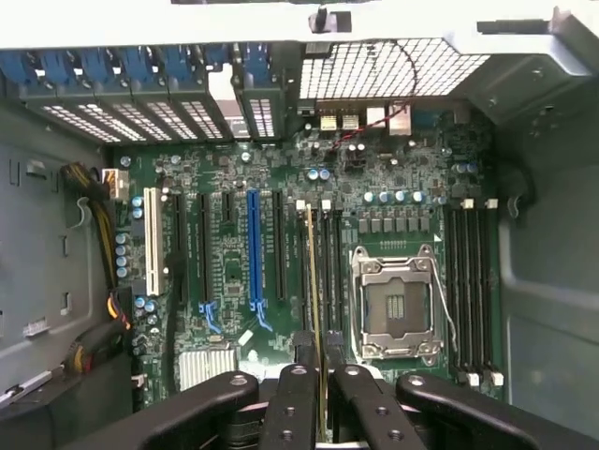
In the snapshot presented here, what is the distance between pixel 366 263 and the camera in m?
0.307

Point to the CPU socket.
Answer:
(394, 305)

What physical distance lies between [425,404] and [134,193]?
0.283 m

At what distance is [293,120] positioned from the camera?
0.303m

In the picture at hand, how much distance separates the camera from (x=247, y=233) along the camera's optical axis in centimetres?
30.5

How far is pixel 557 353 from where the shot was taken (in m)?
0.253

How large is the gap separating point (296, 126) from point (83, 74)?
159mm

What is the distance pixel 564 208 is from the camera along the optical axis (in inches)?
9.58

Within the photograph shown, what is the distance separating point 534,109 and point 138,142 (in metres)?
0.289

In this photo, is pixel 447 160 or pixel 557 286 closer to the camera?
pixel 557 286

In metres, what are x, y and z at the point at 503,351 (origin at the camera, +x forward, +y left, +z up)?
(0.312, -0.175, -0.104)

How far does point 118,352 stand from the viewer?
27.3cm

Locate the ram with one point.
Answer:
(313, 282)

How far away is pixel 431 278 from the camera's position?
0.310 meters

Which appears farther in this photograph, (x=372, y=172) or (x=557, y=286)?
(x=372, y=172)

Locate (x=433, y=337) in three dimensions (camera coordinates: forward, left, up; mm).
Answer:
(309, -114, -91)

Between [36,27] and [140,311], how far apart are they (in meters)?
0.208

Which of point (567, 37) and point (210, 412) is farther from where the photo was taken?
point (567, 37)

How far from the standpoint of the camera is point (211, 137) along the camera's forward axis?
293 mm
